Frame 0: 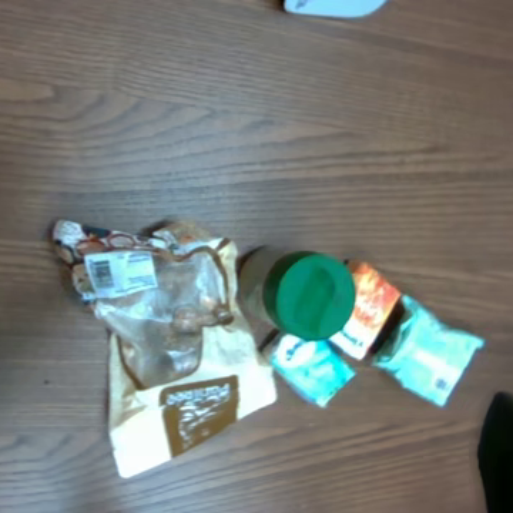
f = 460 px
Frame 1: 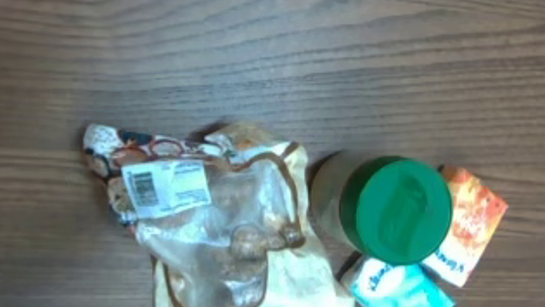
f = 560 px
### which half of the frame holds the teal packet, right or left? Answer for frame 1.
right

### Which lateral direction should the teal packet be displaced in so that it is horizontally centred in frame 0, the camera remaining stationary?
left

